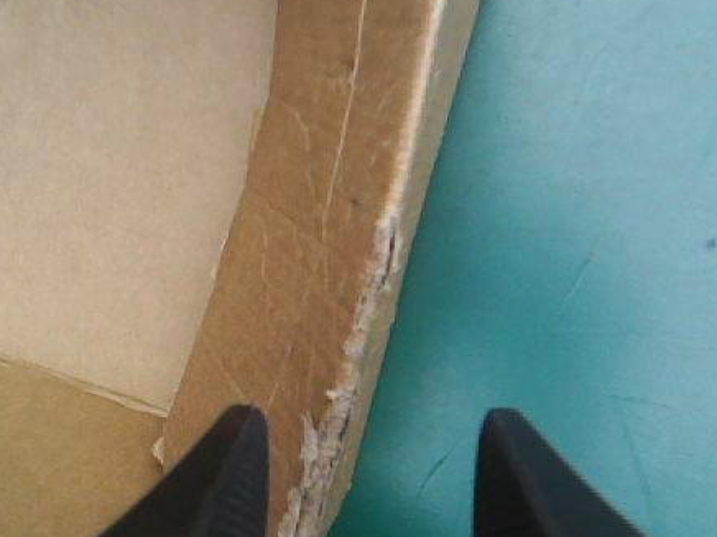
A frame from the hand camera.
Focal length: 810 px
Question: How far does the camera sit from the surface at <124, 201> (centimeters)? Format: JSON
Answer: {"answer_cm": 29.1}

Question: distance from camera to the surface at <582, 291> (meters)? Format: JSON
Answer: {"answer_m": 0.264}

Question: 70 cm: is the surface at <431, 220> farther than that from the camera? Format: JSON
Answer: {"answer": false}

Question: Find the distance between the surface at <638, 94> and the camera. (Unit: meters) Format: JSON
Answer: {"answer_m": 0.259}

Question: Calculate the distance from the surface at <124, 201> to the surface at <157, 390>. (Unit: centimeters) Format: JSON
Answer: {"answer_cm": 6.9}

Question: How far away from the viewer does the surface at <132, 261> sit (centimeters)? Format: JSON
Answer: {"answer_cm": 29.2}

